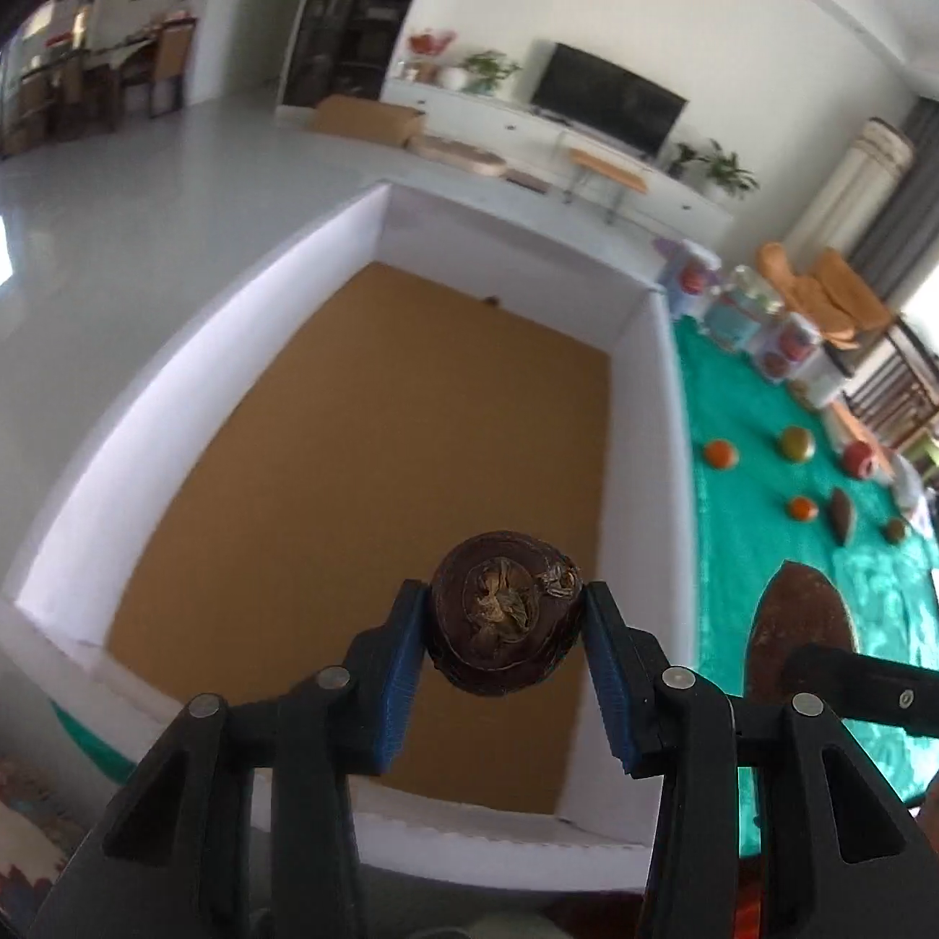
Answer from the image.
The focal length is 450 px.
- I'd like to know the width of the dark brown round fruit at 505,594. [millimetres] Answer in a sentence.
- The dark brown round fruit at 505,594 is roughly 37 millimetres across.
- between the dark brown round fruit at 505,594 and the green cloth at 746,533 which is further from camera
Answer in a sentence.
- Between the dark brown round fruit at 505,594 and the green cloth at 746,533, the greater distance from the camera belongs to the green cloth.
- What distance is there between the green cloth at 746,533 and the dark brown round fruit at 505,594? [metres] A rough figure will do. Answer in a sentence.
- The estimated distance from the dark brown round fruit at 505,594 to the green cloth at 746,533 is 0.40 metres.
